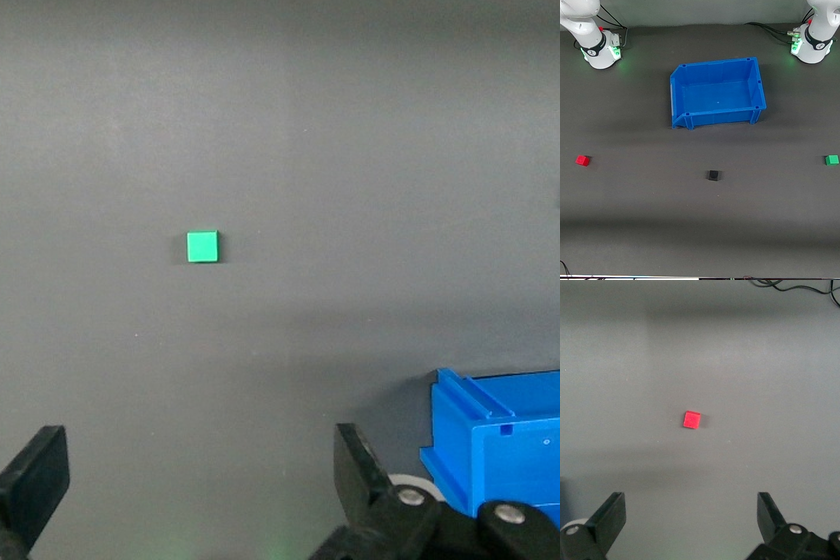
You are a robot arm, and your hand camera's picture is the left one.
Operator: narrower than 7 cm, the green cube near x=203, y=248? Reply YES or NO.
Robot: YES
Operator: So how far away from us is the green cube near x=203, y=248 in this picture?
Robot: The depth is 0.579 m.
